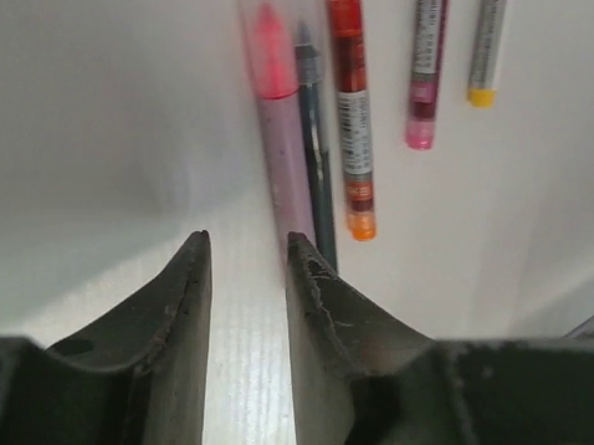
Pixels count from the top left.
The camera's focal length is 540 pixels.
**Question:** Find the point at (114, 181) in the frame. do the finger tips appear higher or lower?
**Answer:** lower

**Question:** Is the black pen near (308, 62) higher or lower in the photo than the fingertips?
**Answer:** higher

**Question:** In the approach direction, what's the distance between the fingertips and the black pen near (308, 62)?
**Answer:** 2.0 inches

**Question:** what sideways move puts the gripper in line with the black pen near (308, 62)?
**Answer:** 0.7 inches right

